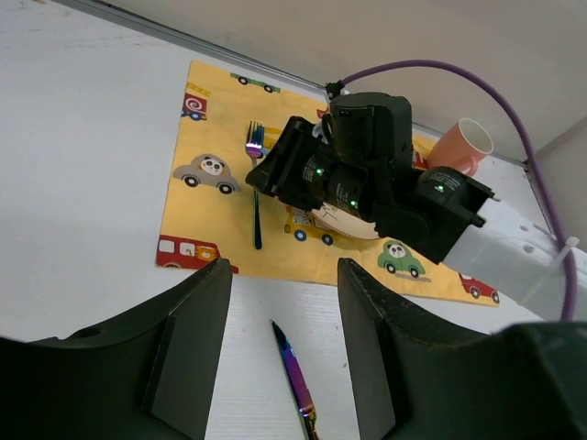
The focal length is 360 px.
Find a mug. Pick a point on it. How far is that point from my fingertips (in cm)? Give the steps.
Where the fingertips would meet: pixel (282, 264), depth ~ 14.9 cm
Mug: pixel (465, 144), depth ~ 63.2 cm
Ahead = object depth - fingertip depth = 63.2 - 14.9 = 48.3 cm
Right of the fingertips ~ 30.6 cm
Down from the fingertips ~ -16.0 cm
Distance = sqrt(ahead**2 + right**2 + down**2) = sqrt(48.3**2 + 30.6**2 + (-16.0)**2) = 59.4 cm
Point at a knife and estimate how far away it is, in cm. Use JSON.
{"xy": [300, 391], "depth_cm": 40.2}
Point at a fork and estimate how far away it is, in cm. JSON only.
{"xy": [255, 133], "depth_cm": 56.5}
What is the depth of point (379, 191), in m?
0.322
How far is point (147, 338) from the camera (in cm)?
6.9
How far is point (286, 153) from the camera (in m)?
0.417
